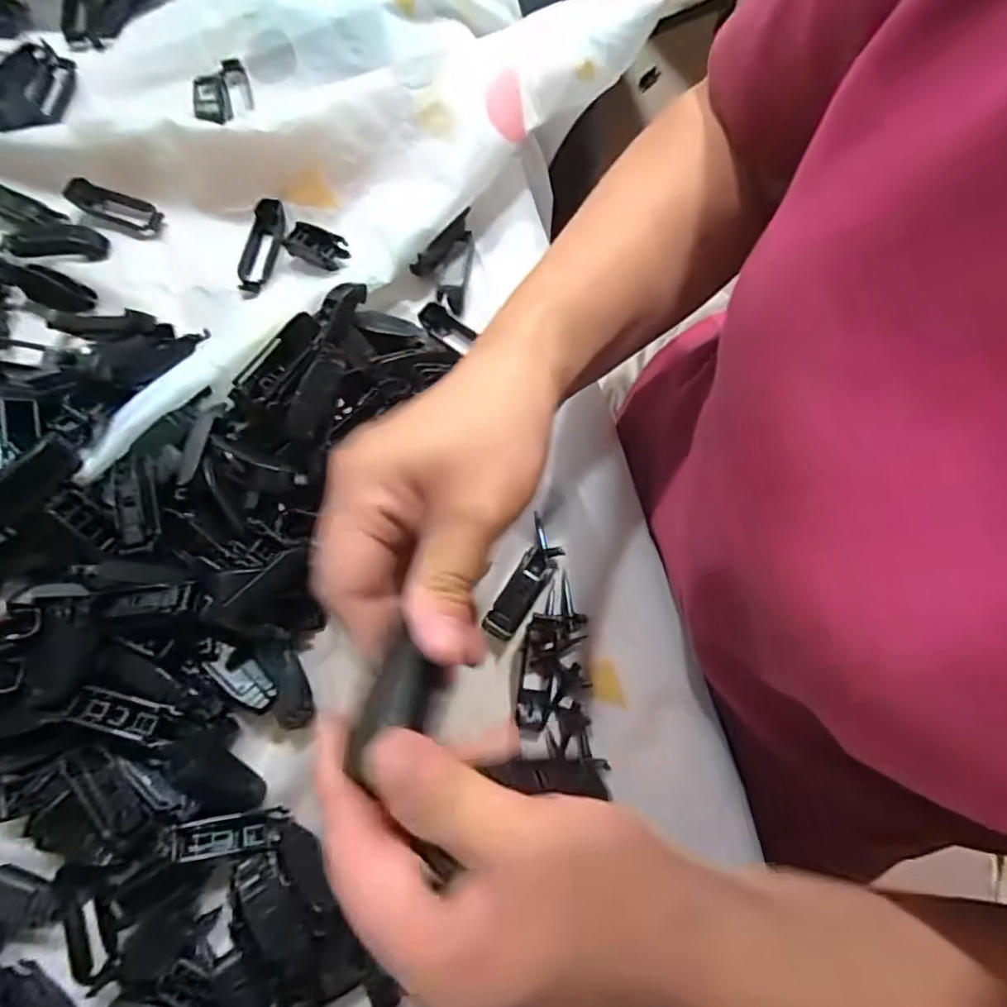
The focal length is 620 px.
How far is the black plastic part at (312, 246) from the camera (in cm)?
36.0
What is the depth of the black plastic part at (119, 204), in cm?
38.2
